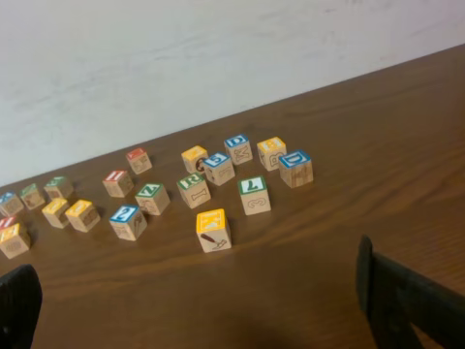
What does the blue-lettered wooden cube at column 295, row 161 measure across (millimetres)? 38
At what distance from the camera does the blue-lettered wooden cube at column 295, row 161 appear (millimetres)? 371
